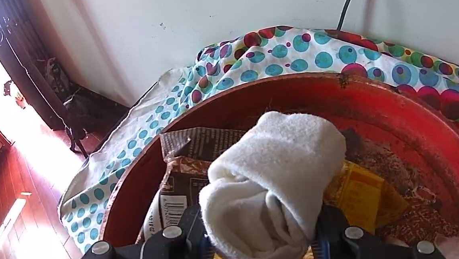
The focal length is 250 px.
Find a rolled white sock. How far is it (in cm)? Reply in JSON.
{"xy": [273, 184], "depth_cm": 8.5}
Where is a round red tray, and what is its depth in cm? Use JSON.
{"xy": [419, 108], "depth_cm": 19.1}
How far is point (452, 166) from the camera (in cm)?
17.0
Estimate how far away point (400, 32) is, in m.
0.30
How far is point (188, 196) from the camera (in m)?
0.15
